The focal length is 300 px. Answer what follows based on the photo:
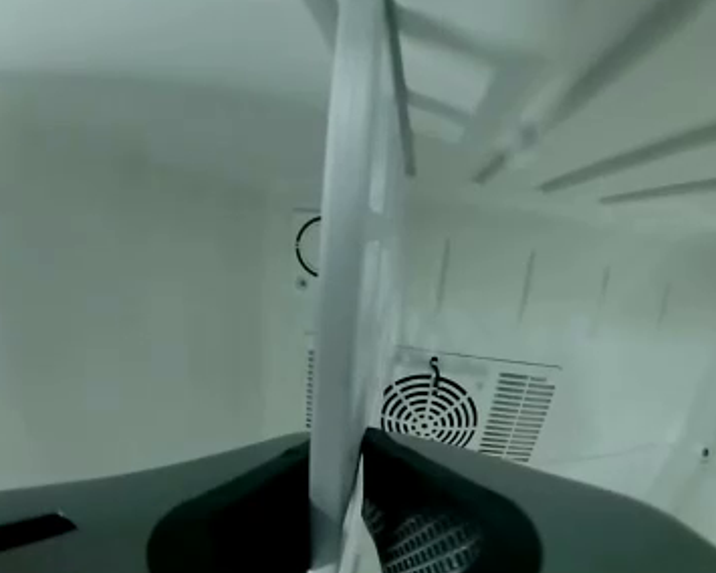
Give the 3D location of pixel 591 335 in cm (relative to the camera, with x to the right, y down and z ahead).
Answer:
(17.5, 3.8, 19.7)

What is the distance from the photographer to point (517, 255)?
0.20 metres

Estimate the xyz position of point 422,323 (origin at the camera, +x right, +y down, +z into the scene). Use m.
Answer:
(0.047, 0.027, 0.218)

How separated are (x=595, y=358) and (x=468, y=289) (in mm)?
118

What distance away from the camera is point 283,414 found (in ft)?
0.83

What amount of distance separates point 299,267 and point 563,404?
236mm

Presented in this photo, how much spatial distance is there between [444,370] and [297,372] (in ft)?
0.39

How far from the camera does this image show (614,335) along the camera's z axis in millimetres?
193

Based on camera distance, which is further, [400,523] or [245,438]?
[245,438]

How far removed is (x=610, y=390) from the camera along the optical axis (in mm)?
200

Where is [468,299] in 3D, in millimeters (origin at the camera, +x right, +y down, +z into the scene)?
(78, 9, 209)

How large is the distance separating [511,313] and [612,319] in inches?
3.25

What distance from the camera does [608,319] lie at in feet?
0.63

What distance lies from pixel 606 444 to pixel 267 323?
310 millimetres

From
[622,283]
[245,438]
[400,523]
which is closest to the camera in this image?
[400,523]

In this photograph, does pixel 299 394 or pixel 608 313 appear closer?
pixel 608 313

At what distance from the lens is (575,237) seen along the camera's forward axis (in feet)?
0.62

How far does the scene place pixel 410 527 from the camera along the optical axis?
0.250ft

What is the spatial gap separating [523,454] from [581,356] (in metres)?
0.10

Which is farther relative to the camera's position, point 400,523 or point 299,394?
point 299,394

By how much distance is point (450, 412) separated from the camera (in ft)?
0.73

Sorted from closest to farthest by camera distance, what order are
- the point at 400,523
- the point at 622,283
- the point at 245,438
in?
the point at 400,523
the point at 622,283
the point at 245,438

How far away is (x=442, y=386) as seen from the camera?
0.22 metres
